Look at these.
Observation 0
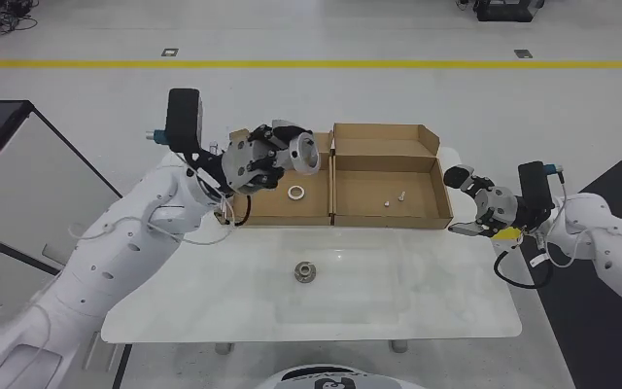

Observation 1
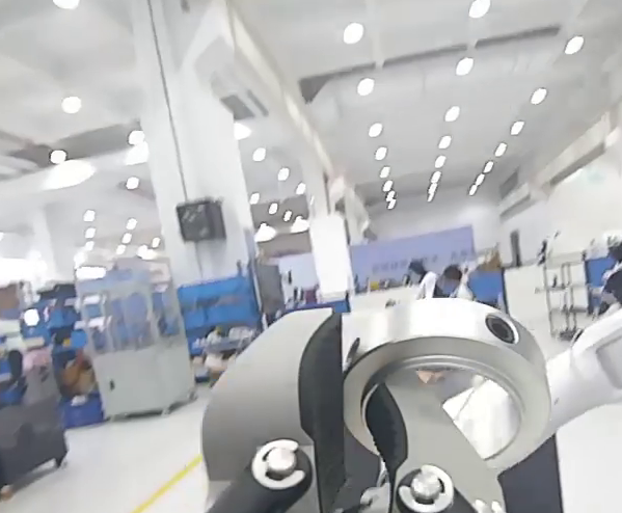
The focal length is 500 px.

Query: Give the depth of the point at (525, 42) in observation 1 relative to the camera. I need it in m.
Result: 7.21 m
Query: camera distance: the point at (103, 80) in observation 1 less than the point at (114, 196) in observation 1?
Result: yes
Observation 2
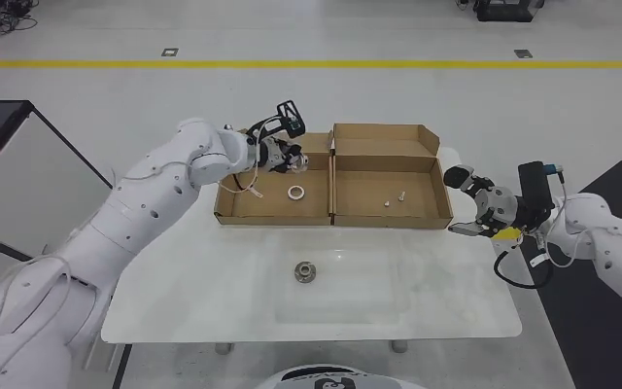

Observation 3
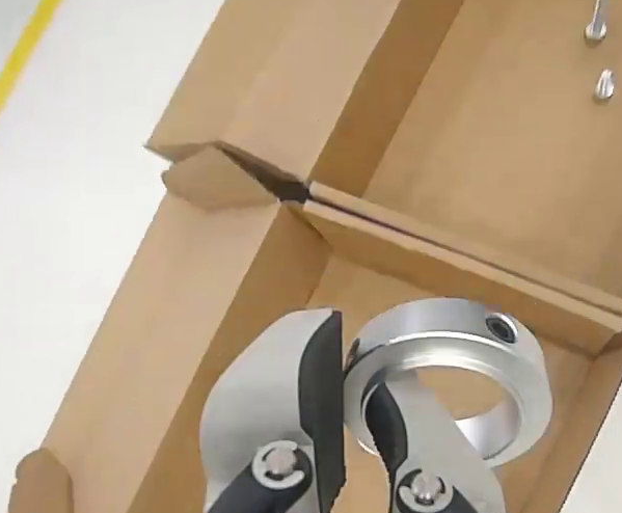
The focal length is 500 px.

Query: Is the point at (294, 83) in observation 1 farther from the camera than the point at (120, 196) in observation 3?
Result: yes
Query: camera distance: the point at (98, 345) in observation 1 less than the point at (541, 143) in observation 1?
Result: yes
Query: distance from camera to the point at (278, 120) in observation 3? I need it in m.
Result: 0.42 m
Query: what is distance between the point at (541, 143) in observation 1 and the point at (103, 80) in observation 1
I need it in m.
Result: 6.22 m
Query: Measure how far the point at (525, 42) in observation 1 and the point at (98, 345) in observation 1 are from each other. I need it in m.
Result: 7.01 m
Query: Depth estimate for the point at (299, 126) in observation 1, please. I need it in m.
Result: 7.87 m
